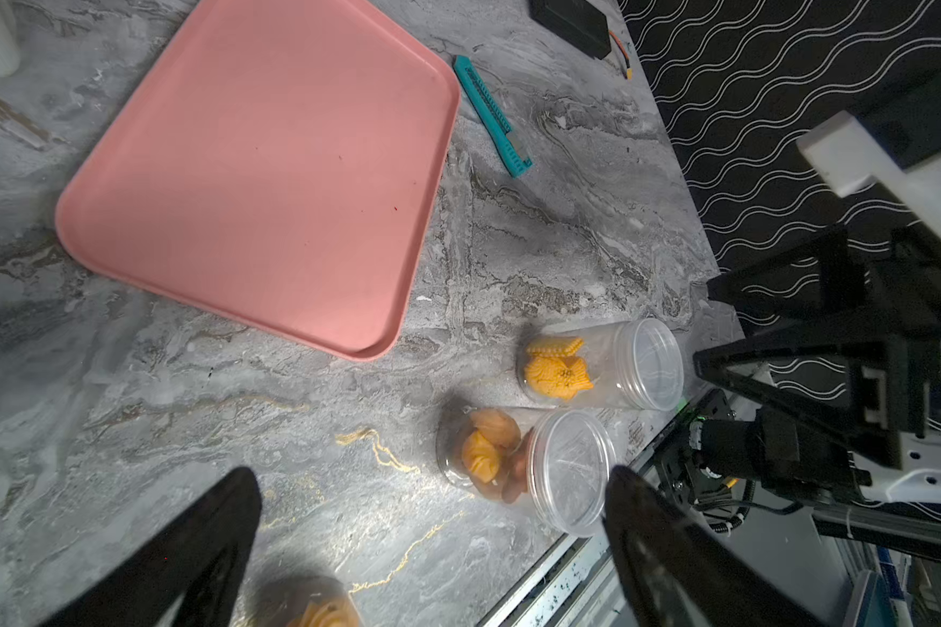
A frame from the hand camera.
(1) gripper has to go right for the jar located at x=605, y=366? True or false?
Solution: true
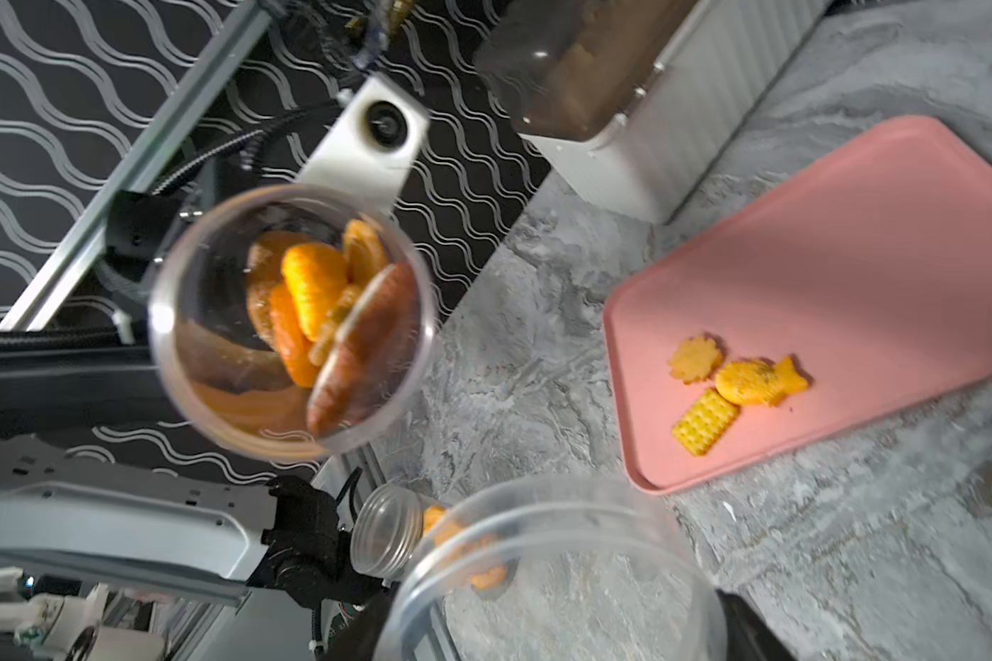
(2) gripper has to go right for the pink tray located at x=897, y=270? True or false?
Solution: true
